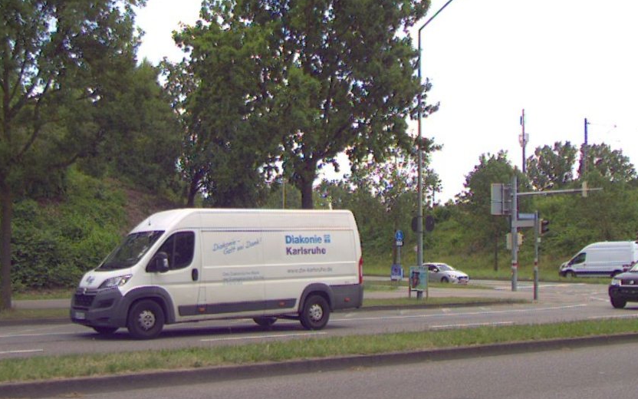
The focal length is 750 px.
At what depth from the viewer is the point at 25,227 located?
2711 centimetres

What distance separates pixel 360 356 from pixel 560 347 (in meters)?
3.32

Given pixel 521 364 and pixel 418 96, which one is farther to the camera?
pixel 418 96

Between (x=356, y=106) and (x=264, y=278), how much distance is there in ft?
33.7

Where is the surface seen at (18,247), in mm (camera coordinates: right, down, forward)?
(-10917, 1640, 26201)

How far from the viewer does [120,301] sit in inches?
541

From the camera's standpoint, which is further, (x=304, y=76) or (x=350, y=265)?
(x=304, y=76)

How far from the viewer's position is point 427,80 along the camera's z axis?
77.8 ft

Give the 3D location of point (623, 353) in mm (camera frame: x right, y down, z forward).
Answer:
(4059, 2029, 10960)

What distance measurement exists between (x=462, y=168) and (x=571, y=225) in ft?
40.9

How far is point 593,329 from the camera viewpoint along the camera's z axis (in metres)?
12.6

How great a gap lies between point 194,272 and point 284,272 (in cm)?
218

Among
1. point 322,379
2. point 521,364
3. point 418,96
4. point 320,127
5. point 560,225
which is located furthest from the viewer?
point 560,225

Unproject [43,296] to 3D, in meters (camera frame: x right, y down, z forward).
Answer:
(-8.23, 2.76, 21.51)

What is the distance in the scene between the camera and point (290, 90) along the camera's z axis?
20.7 metres

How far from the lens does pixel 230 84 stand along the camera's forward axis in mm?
24383

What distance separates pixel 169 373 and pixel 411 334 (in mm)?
3957

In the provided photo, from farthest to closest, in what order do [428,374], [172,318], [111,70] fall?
[111,70]
[172,318]
[428,374]

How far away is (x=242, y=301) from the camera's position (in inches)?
595

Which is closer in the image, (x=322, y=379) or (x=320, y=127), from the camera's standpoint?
(x=322, y=379)

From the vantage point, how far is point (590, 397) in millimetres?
7684

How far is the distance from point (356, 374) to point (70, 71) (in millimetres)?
12428

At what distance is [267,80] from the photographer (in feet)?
75.4
